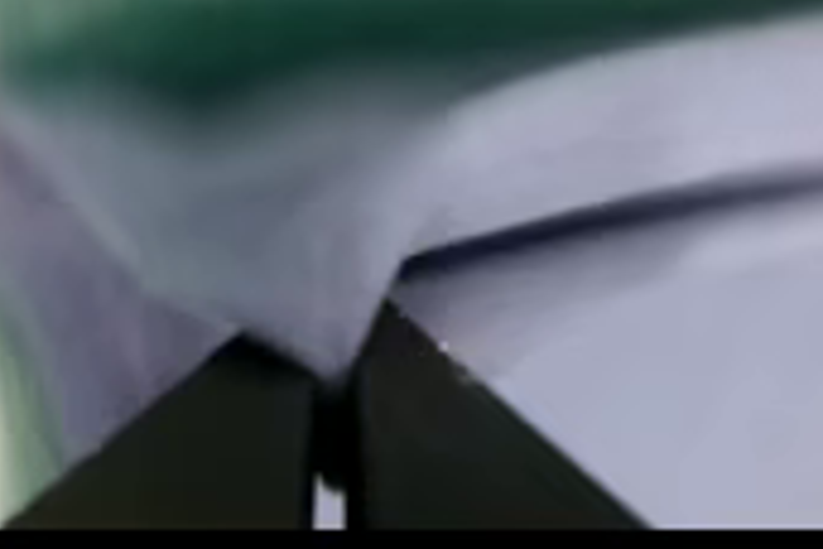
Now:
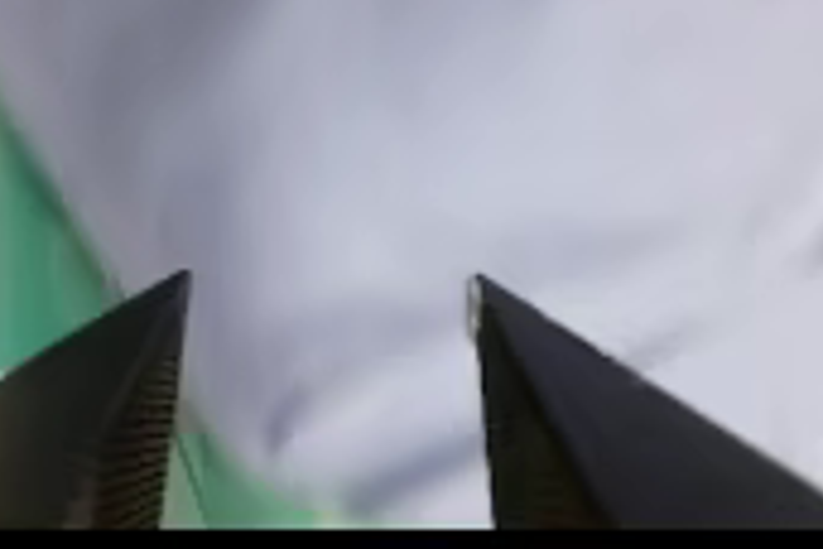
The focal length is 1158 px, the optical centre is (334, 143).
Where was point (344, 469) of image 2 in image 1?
out of view
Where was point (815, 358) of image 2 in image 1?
out of view
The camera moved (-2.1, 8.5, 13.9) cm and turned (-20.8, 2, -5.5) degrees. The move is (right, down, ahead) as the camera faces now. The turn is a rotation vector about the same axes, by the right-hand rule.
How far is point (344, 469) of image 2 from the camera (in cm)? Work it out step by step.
Match in image 1: out of view, so can't triangulate
Estimated depth ~ 33.4 cm
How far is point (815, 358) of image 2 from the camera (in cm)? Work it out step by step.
Match in image 1: out of view, so can't triangulate
Estimated depth ~ 37.6 cm
